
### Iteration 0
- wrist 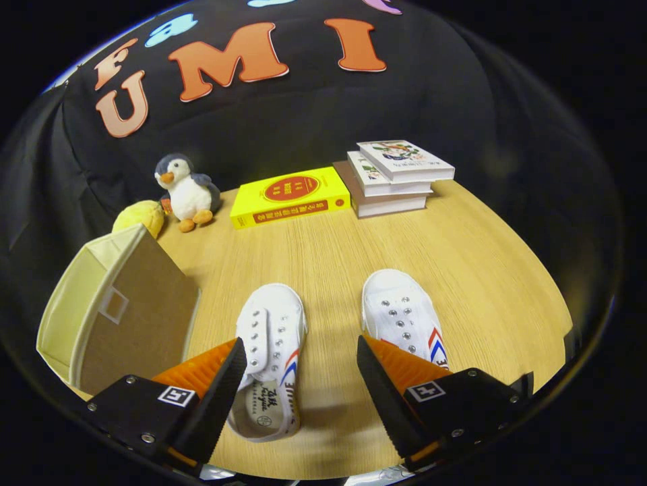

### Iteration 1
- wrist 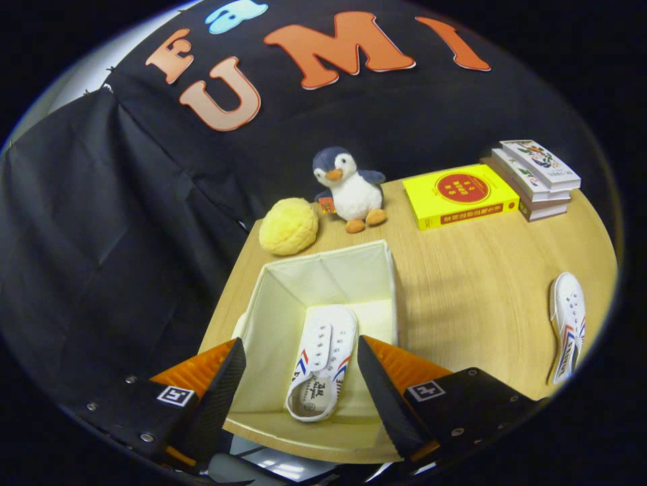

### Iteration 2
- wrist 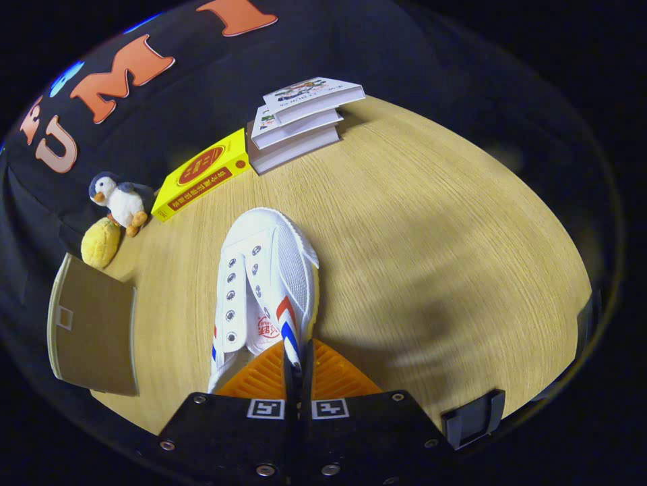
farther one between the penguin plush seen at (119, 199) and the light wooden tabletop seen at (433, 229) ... the penguin plush
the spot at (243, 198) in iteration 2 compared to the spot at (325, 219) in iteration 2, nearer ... the spot at (325, 219) in iteration 2
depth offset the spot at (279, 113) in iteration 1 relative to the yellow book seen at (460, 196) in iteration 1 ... 6.9 in
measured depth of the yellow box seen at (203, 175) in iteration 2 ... 14.5 in
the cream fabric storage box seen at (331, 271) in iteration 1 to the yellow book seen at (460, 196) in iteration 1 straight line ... 14.7 in
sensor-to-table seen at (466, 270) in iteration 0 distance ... 11.9 in
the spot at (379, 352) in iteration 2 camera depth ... 6.0 in
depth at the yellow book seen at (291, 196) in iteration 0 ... 18.9 in
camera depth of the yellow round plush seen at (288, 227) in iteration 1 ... 20.2 in
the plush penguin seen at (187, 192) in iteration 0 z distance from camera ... 17.9 in
